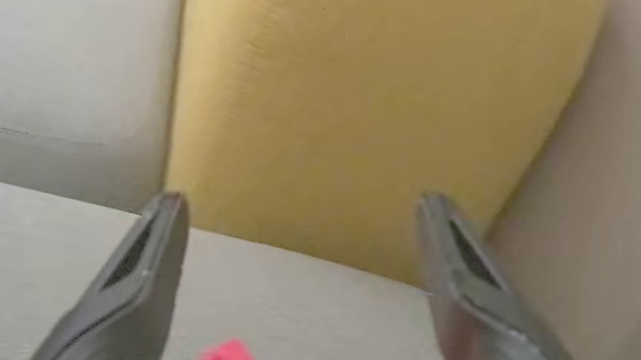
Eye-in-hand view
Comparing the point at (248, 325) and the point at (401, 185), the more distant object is the point at (401, 185).
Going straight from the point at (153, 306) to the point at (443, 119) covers 43.0 cm.
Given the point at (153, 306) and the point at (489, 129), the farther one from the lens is the point at (489, 129).
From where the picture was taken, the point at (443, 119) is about 49.3 cm away.
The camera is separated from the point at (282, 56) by 44.9 cm.
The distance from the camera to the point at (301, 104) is 46.9 cm.
